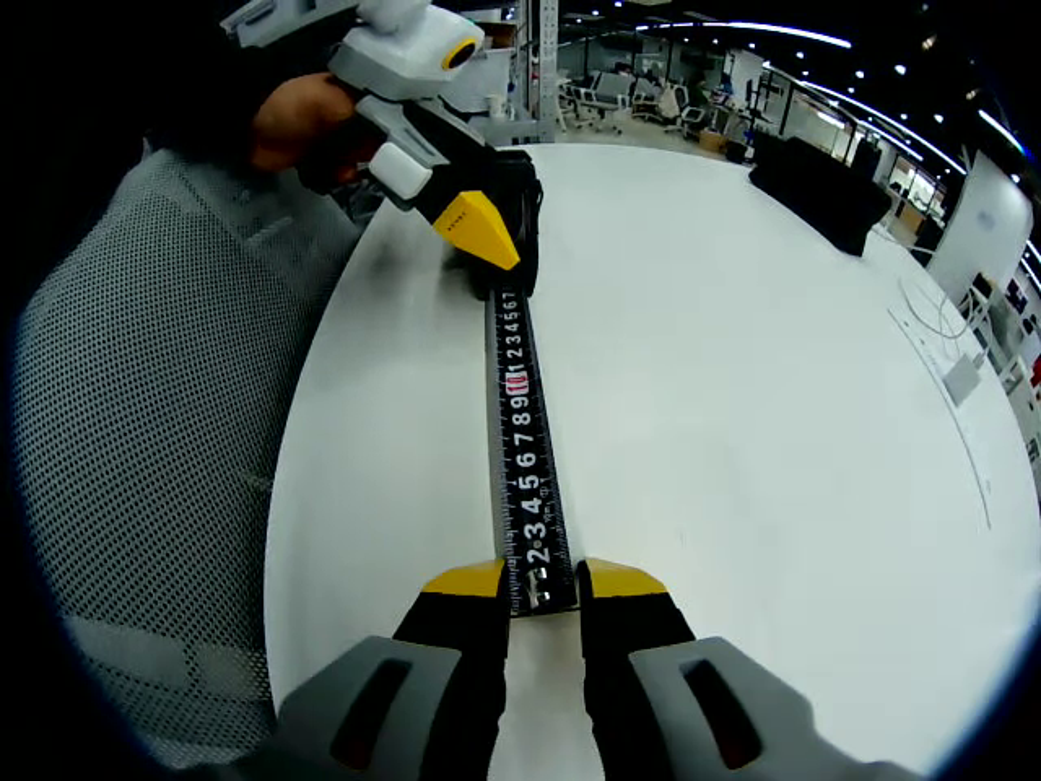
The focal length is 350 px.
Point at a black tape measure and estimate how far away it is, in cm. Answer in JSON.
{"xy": [529, 513], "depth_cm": 12.5}
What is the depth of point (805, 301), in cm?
22.9
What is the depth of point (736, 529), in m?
0.131
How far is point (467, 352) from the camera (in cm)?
19.2
